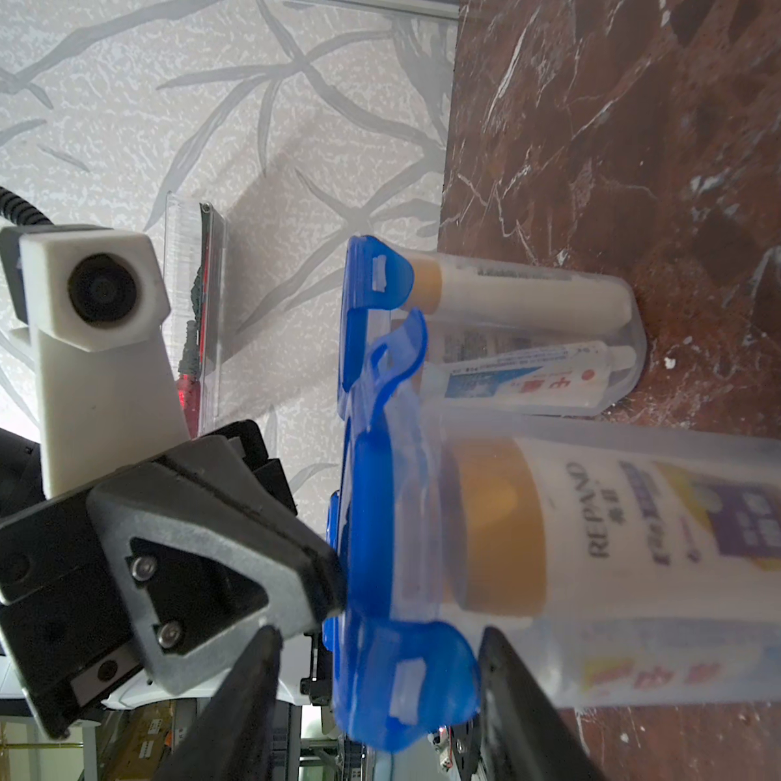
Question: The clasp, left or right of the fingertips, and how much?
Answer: About 0.006m to the right.

